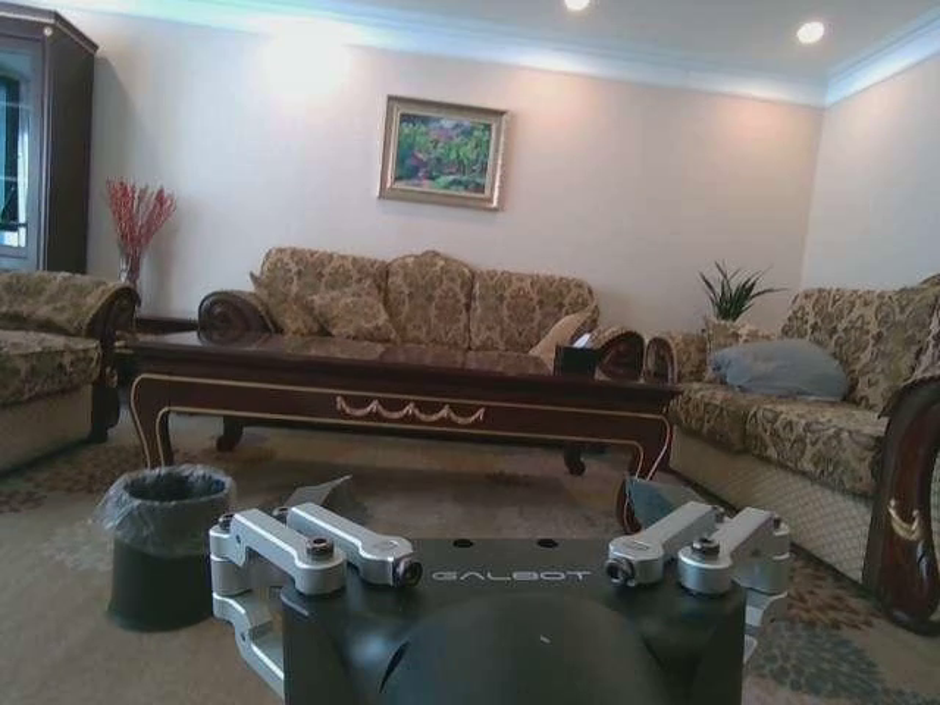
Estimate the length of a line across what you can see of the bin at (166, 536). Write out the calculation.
True span ≈ 34.0 cm
Edges: (166, 466), (166, 629)
Span in the image = 629 - 466 = 163 px
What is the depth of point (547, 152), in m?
3.780
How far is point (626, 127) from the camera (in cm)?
381.2
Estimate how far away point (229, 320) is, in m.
2.817
